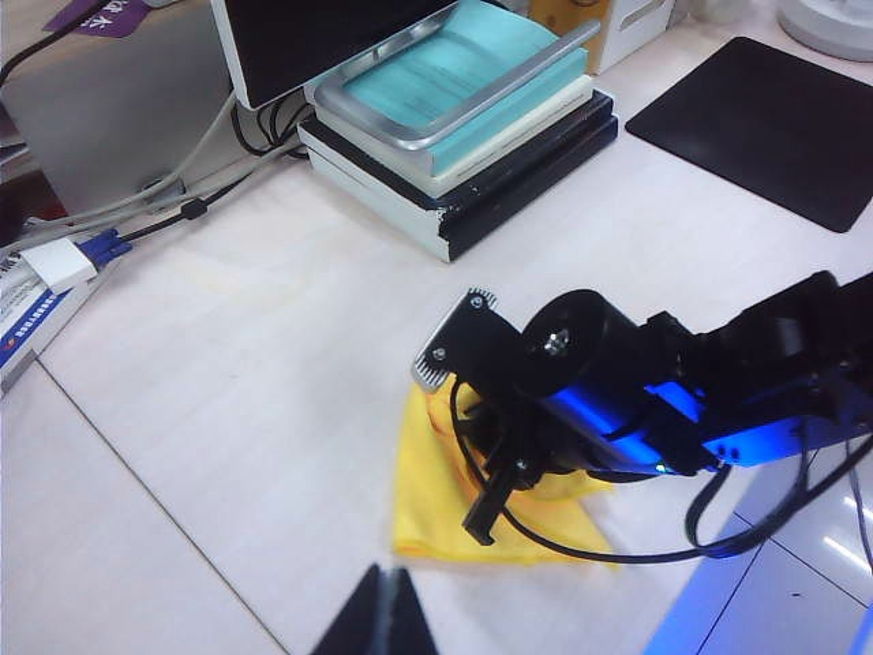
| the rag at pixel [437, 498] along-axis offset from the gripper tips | 27 cm |
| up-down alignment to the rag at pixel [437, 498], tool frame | down: 25 cm |
